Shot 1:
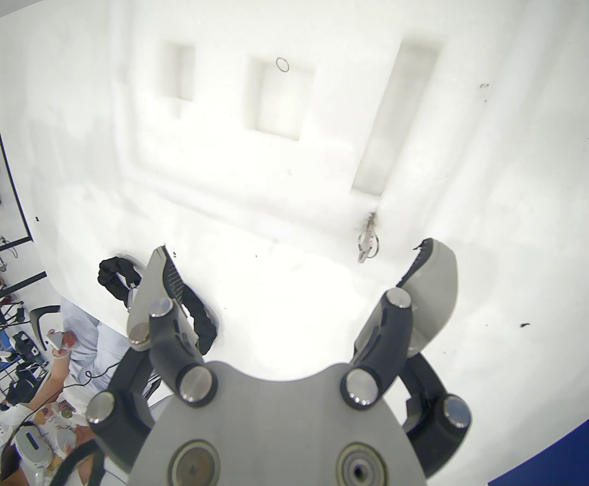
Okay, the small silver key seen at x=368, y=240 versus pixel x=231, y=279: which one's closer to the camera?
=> The closer one is the small silver key seen at x=368, y=240.
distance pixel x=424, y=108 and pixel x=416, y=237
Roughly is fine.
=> Around 3 inches, point to point.
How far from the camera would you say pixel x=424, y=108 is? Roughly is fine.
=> Approximately 5 inches.
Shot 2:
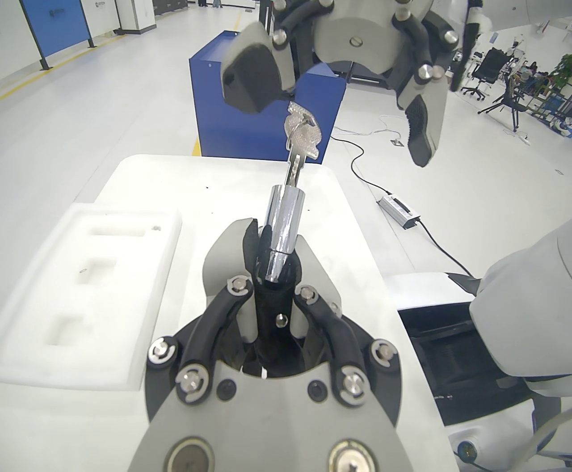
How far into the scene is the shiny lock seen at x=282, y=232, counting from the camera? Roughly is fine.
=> Around 4 inches.
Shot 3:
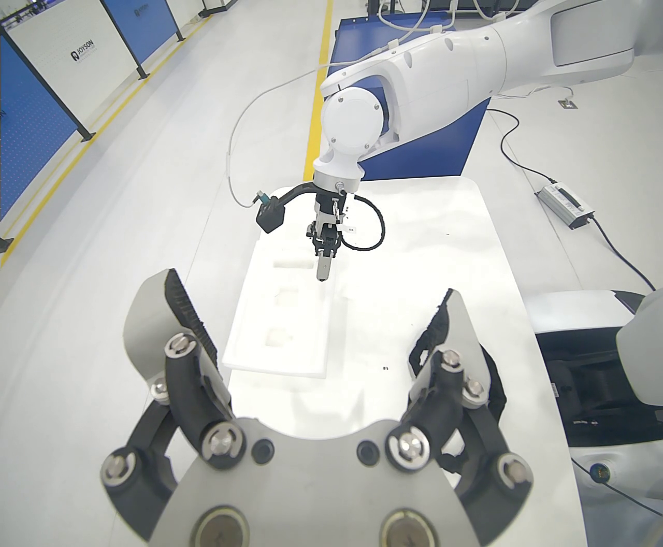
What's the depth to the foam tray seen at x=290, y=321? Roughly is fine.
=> About 20 inches.
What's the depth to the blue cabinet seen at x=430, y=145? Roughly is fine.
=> About 27 inches from the camera.
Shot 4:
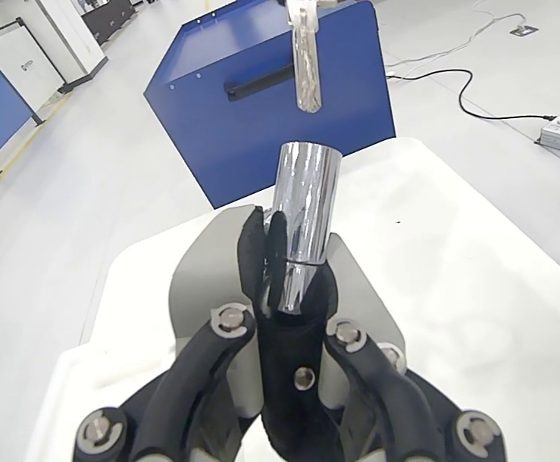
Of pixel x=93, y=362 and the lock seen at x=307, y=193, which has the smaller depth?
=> The lock seen at x=307, y=193 is nearer.
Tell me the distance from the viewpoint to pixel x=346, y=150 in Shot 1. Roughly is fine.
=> 6 inches, roughly.
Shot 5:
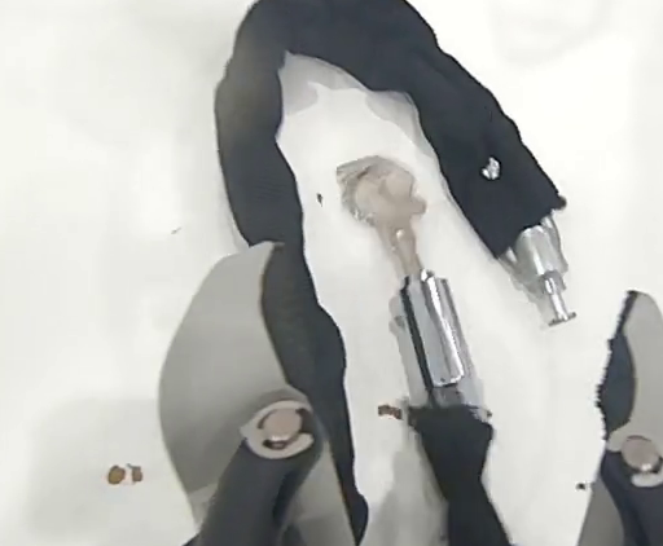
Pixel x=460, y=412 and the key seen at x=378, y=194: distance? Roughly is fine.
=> Roughly 3 inches in a straight line.
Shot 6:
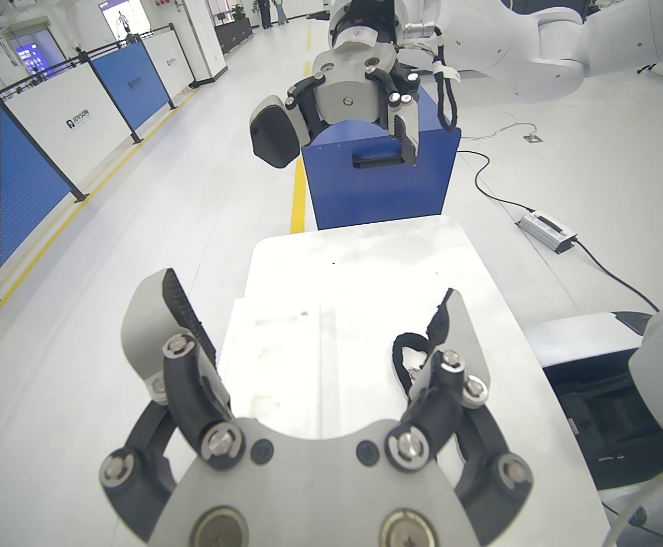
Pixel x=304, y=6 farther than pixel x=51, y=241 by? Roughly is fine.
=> Roughly 116 inches farther from the camera.
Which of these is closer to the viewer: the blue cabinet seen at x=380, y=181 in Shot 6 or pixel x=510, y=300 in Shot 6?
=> Looks like the blue cabinet seen at x=380, y=181 in Shot 6.
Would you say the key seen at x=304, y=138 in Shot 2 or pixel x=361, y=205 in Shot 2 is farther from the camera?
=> Pixel x=361, y=205 in Shot 2 sits farther back.
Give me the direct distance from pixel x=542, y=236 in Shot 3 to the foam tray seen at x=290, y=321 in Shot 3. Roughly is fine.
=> It's about 58 inches.
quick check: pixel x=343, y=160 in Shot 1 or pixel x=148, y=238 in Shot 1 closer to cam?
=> That would be pixel x=343, y=160 in Shot 1.
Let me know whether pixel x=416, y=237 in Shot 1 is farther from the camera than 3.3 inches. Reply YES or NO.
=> YES
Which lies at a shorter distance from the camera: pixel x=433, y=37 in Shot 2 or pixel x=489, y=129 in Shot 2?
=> The nearer one is pixel x=433, y=37 in Shot 2.
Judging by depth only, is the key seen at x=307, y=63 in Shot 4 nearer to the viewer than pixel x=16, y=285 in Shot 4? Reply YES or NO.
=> YES
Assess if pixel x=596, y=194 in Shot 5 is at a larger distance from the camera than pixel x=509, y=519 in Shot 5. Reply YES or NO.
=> YES
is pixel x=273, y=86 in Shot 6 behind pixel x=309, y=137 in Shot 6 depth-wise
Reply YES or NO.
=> YES
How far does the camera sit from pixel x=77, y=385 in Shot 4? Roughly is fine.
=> 17 inches or so.
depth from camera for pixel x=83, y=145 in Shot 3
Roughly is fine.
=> I'd say 99 inches.
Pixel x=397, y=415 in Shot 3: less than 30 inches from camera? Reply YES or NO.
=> YES
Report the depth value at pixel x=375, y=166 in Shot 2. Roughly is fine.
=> 76 inches from the camera.
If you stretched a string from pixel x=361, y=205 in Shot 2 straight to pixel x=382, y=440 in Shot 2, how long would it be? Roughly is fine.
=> ~65 inches
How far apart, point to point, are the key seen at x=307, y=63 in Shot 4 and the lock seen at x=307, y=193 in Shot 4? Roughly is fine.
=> Approximately 2 inches.
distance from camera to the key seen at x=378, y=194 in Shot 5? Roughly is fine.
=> It's about 9 inches away.
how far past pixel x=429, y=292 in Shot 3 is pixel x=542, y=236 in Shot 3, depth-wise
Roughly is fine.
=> Approximately 28 inches.
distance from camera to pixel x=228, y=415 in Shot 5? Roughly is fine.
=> Close to 4 inches.
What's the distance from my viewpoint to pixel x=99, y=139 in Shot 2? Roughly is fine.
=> About 65 inches.
